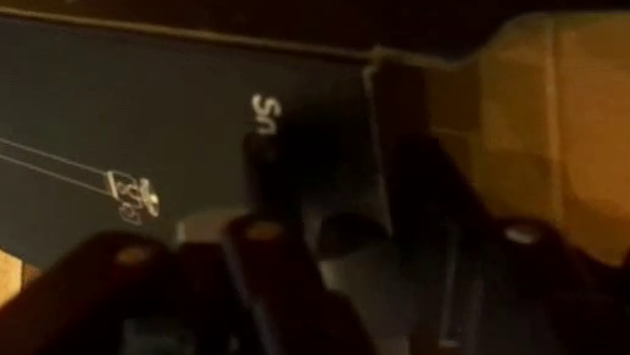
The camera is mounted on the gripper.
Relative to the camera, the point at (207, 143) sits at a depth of 0.18 meters.
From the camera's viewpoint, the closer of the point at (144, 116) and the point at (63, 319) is the point at (63, 319).
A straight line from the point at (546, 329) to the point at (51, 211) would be 0.16 meters long.
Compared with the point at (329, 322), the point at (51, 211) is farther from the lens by 0.13 meters.
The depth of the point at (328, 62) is 0.15 meters.
